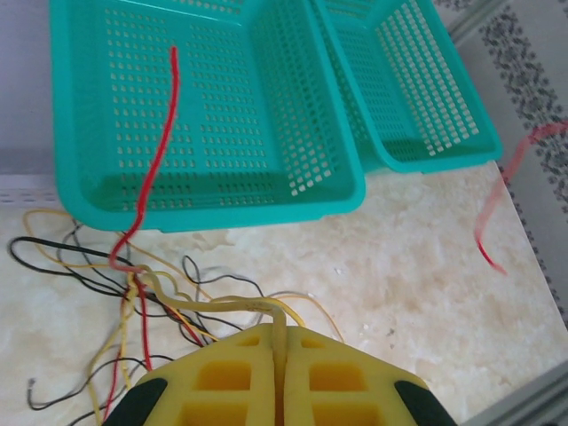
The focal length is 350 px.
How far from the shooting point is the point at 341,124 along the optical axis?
1.179ft

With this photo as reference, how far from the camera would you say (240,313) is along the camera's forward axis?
1.167 feet

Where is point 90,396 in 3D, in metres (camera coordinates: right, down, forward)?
(-0.152, 0.146, 0.280)

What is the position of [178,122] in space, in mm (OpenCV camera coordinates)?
(-112, -106, 392)

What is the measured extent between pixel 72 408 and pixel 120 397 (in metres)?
0.04

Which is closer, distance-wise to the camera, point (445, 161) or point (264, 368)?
point (264, 368)

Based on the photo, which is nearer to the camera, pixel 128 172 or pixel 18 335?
pixel 18 335

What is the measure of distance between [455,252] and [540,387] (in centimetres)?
23.7

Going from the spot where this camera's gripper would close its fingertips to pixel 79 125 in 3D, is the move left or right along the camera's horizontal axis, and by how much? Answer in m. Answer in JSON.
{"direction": "left", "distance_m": 0.149}

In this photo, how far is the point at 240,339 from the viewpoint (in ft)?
0.27

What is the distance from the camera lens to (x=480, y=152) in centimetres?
50.4

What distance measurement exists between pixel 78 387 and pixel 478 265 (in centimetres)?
55.1

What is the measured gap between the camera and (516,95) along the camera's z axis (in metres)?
0.70

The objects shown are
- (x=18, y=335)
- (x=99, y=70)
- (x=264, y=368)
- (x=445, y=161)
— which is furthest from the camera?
(x=445, y=161)

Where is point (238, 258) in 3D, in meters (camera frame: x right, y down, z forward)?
(-0.043, 0.046, 0.376)

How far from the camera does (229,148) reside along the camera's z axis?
410 millimetres

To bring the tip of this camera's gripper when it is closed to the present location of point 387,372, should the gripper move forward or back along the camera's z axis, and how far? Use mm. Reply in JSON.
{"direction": "back", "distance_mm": 27}

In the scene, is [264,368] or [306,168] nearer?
[264,368]

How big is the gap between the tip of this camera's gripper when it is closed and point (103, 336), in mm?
263

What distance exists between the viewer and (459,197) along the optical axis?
1.914 feet

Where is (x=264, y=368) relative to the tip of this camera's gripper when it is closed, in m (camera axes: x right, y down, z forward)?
(-0.004, -0.004, -0.025)

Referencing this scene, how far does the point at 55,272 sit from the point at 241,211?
172mm

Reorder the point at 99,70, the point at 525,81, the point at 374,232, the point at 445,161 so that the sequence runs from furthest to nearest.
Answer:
the point at 525,81 → the point at 374,232 → the point at 445,161 → the point at 99,70

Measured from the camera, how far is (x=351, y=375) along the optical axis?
71 millimetres

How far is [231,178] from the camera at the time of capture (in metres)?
0.40

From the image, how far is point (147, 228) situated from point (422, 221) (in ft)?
1.36

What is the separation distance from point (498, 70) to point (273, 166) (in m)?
0.61
